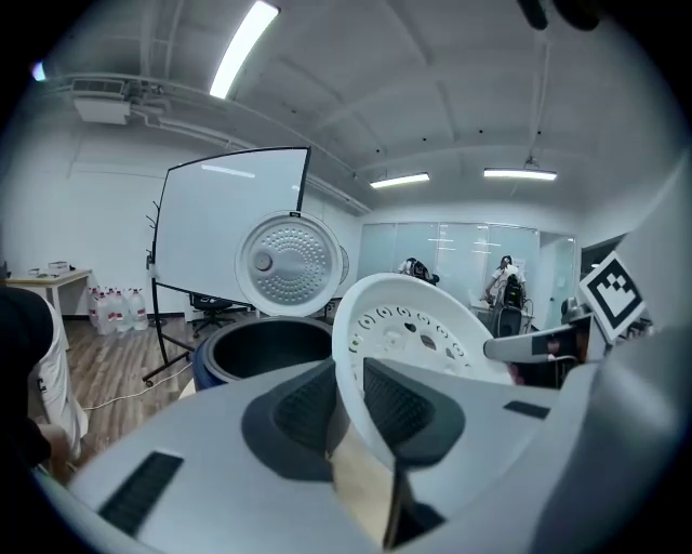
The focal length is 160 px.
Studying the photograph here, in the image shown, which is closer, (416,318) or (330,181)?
(416,318)

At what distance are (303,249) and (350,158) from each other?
423.7 centimetres

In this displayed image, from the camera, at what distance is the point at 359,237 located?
4.857m

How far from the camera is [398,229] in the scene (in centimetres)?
406.2

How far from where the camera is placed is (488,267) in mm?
2779

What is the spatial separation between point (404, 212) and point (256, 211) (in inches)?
157.95

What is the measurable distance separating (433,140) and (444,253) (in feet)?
7.907

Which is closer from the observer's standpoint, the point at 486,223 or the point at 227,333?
the point at 227,333

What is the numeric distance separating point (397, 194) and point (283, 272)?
4.598 m

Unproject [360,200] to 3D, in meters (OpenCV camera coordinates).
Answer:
(0.400, -2.298, 4.457)

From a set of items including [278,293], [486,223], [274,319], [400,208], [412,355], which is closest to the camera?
[412,355]

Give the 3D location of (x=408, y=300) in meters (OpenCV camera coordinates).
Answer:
(0.070, 0.024, 0.178)

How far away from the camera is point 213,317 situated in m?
1.890

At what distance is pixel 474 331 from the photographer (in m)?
0.156

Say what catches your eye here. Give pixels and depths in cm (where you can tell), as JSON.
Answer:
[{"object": "tray", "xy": [416, 329], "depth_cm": 16.6}, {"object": "dark inner pot", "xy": [269, 347]}]

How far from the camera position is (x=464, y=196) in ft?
9.904

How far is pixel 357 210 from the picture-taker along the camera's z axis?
185.21 inches

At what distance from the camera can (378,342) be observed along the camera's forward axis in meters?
0.144
